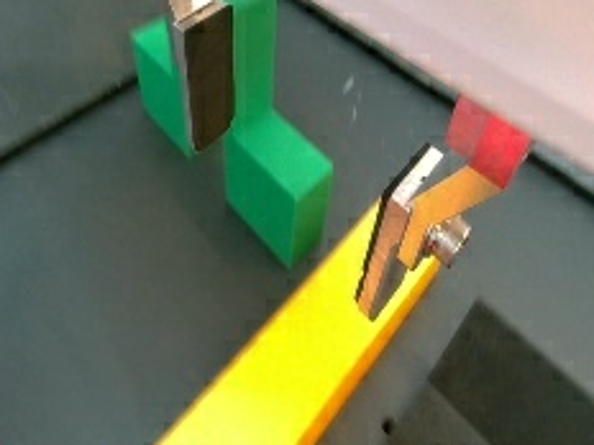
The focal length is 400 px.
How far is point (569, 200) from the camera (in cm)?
27.6
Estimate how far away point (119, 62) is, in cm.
31.2
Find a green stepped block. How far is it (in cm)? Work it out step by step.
Location: (277, 182)
Endpoints: (244, 216), (313, 148)
Size in pixels = sqrt((313 - 244)^2 + (216 - 148)^2) = 97 px
Physical size: about 5.5 cm
Distance from the camera = focal length * physical size / size in pixels = 400 * 5.5 / 97 = 22.7 cm
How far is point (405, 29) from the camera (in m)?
0.062
